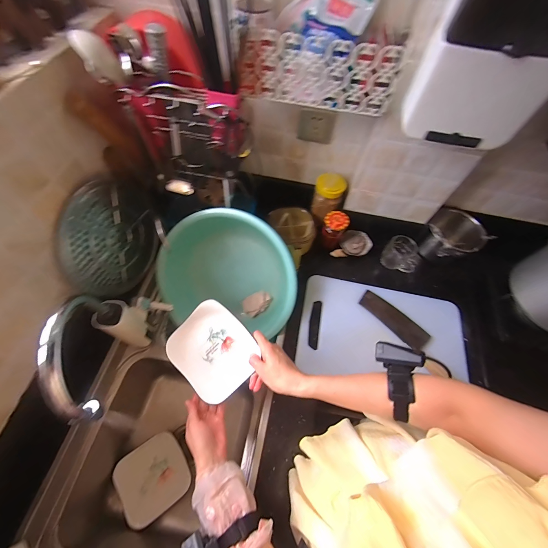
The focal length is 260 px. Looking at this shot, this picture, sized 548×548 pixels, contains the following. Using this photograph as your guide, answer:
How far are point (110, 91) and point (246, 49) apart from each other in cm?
27.8

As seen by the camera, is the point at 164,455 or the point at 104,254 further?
the point at 164,455

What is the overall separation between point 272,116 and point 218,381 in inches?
25.93

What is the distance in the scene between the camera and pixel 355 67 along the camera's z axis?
0.462 metres

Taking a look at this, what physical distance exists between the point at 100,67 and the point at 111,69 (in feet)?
0.056

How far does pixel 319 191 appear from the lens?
752 millimetres

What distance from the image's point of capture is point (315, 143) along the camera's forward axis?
2.315ft

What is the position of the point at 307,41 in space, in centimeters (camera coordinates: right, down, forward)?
(5.7, -39.3, 44.3)

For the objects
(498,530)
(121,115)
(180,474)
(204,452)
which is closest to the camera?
(498,530)

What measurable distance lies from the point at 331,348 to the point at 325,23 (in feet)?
2.283

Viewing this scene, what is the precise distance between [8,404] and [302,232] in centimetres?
75.4

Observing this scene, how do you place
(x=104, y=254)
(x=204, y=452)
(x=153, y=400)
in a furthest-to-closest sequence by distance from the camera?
(x=153, y=400), (x=104, y=254), (x=204, y=452)

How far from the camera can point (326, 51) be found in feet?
1.476

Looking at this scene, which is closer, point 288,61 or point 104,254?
point 288,61

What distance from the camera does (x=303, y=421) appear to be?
601 mm

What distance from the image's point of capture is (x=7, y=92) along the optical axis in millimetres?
389

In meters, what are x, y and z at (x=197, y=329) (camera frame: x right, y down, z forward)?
(-0.163, 0.119, 0.561)

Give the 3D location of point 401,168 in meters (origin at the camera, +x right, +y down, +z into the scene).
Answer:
(0.319, -0.265, 0.657)

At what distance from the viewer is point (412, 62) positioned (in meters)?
0.457

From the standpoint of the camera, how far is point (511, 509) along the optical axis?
7.77 inches

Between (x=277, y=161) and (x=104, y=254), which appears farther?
(x=277, y=161)

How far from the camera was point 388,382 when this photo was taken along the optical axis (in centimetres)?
39.6

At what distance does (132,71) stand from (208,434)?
68.7 centimetres
